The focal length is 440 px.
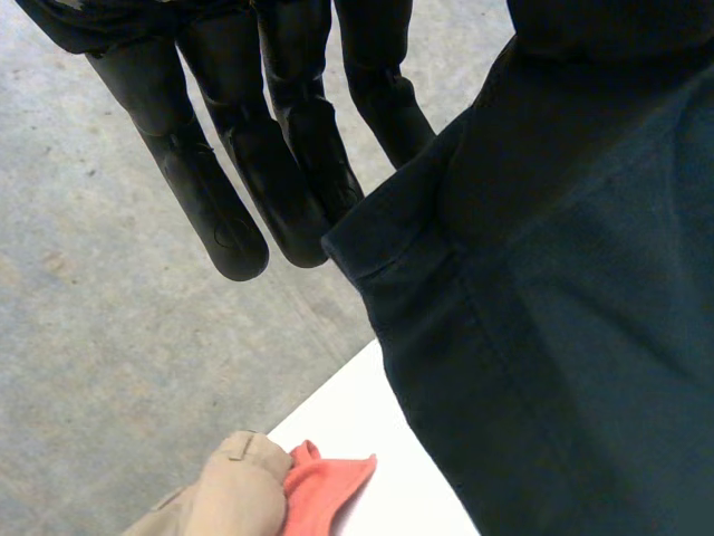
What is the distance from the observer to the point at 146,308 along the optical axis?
66.2cm

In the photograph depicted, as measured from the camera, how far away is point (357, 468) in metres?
0.495

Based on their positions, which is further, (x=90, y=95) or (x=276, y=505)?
(x=90, y=95)

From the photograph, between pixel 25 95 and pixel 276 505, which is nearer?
pixel 276 505

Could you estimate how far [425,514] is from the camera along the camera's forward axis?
0.397m

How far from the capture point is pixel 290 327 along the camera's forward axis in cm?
75.4

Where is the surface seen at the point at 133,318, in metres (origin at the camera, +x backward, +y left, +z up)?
(-0.654, 0.337, -0.071)

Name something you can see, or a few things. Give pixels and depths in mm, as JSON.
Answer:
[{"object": "orange cloth", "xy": [329, 486], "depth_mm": 491}, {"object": "beige garment", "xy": [229, 491], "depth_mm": 454}]

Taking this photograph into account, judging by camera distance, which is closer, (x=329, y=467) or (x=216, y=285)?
(x=329, y=467)

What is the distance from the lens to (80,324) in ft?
2.054

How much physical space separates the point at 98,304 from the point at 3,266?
0.409 feet

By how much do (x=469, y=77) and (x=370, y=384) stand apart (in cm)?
66.3

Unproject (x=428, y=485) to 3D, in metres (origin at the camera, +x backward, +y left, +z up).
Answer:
(-0.424, -0.069, -0.208)

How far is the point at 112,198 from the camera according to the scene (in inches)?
25.28

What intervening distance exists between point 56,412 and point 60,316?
0.446 ft

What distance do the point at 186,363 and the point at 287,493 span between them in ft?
0.923

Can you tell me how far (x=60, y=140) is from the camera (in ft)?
2.022

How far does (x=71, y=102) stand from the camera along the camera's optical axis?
62.1cm
